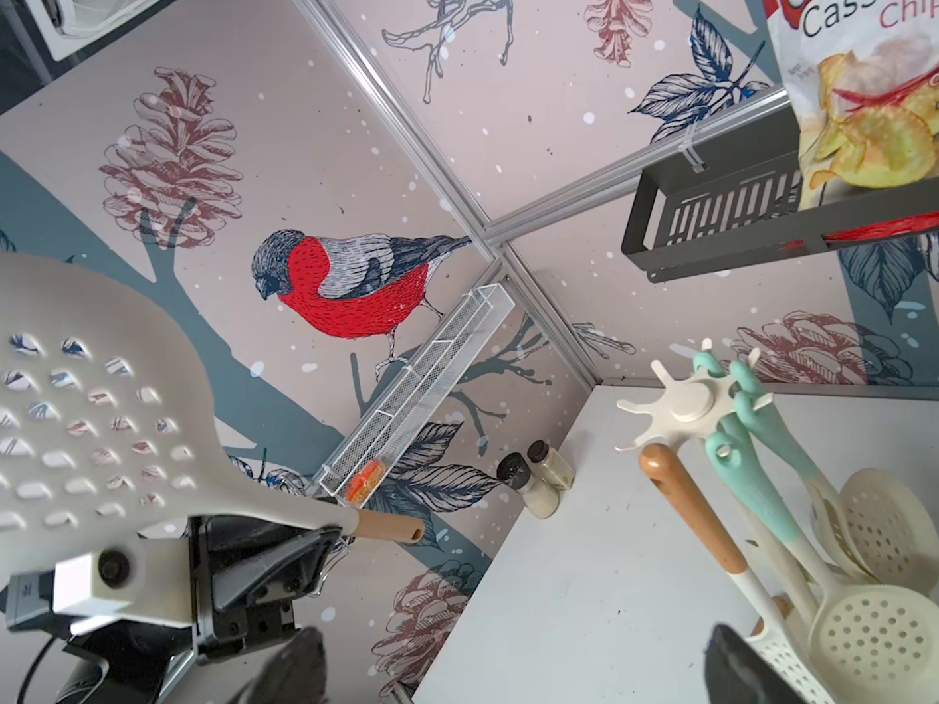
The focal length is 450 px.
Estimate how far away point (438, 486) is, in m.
0.899
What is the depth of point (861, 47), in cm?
32.2
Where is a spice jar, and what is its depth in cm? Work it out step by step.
Position in the image: (540, 497)
Edge pixels: (502, 460), (554, 511)
Size in the image = sqrt((554 - 502)^2 + (511 - 460)^2) = 73 px
Physical size: about 14.3 cm
Depth = focal length * physical size / size in the image = 450 * 14.3 / 73 = 88.2 cm
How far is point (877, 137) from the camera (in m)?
0.335
